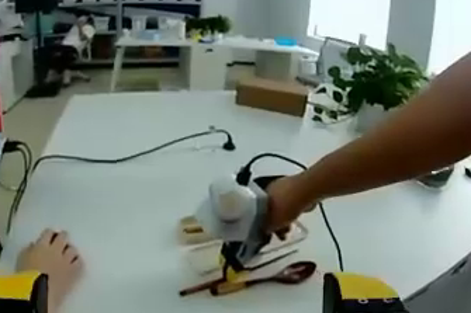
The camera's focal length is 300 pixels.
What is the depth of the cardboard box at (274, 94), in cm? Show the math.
True size ≈ 29.0 cm
Edges: (236, 87), (305, 101)
Size in pixels = √((305 - 236)² + (101 - 87)²) = 70 px
Distance from the camera = focal length · true size / size in pixels = 300 · 29.0 / 70 = 124.3 cm
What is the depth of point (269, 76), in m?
3.968
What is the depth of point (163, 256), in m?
0.477
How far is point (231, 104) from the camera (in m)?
1.240
